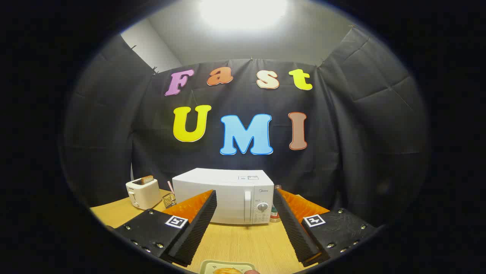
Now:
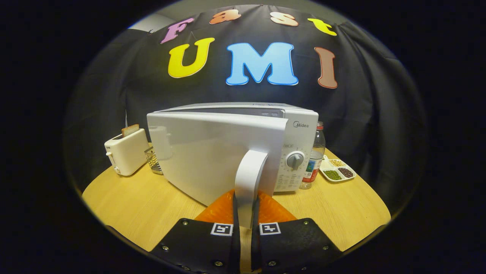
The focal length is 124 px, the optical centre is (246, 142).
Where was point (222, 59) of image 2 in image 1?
[217, 130]
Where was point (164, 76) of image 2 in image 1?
[170, 135]
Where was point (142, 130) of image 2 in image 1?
[156, 180]
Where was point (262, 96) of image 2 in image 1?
[246, 162]
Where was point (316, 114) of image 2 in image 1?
[272, 184]
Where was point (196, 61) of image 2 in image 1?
[197, 129]
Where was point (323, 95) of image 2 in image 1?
[295, 155]
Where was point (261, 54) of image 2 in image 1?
[246, 128]
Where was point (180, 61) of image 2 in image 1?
[183, 125]
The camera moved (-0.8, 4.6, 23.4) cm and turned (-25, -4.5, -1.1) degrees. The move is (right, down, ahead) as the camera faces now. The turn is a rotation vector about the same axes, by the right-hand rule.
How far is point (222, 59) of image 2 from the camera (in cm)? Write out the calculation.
Match in image 1: (217, 130)
Lens distortion: too large to triangulate
Estimated depth ≈ 50.5 cm
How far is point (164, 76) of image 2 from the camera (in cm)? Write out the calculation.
Match in image 1: (170, 135)
Lens distortion: too large to triangulate
Estimated depth ≈ 53.9 cm
